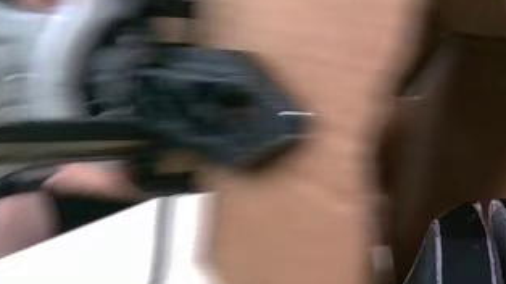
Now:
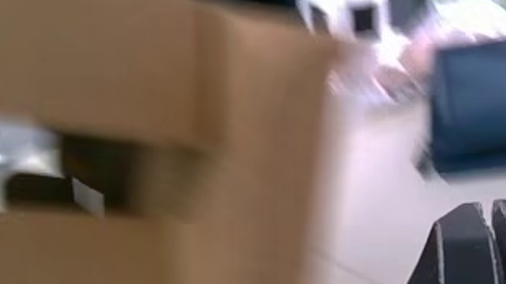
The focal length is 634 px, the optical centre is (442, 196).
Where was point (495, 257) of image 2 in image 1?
on the gripper
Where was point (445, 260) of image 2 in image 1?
on the gripper
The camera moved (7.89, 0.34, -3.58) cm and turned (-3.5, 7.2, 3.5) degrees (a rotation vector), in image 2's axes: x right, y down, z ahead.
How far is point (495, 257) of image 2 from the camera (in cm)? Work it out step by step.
Match in image 1: it moves with the camera, so can't triangulate
Estimated depth ≈ 7.7 cm
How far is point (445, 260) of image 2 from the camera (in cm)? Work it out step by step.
Match in image 1: it moves with the camera, so can't triangulate
Estimated depth ≈ 7.5 cm
